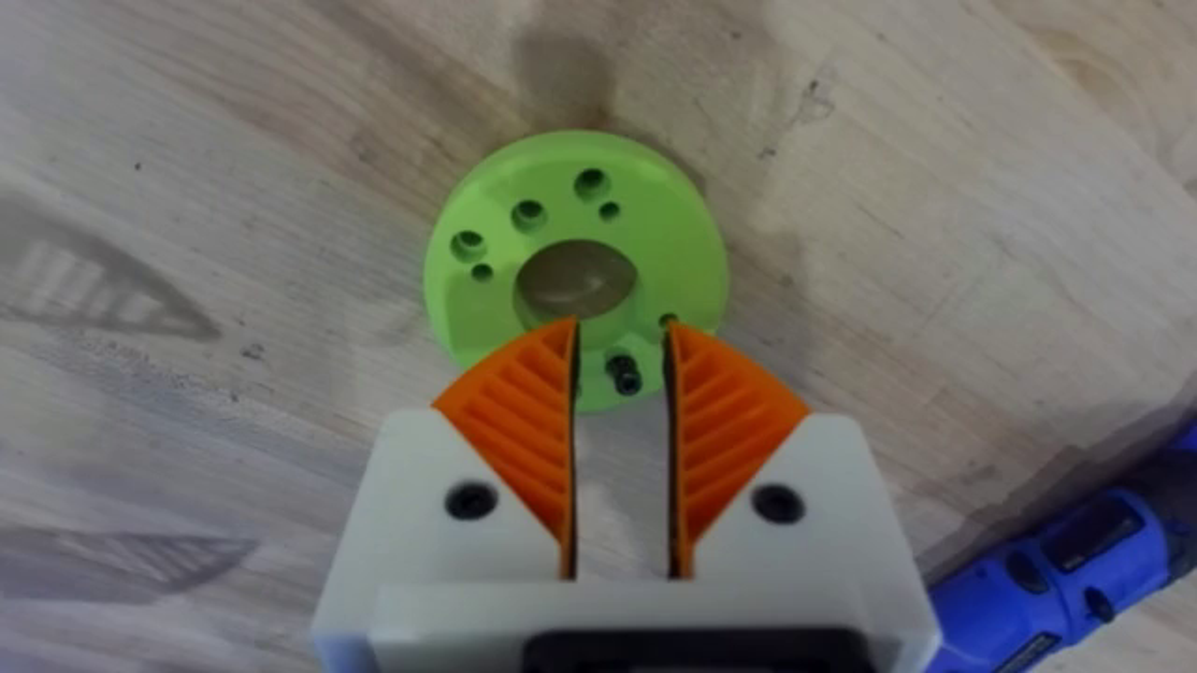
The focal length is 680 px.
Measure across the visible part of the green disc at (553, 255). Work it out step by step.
Real size ≈ 9.1 cm
Edges: (440, 215), (721, 316)
Size in the image = sqrt((721 - 440)^2 + (316 - 215)^2) = 299 px
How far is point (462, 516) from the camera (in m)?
0.114
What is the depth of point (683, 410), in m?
0.146
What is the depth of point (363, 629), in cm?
9.6
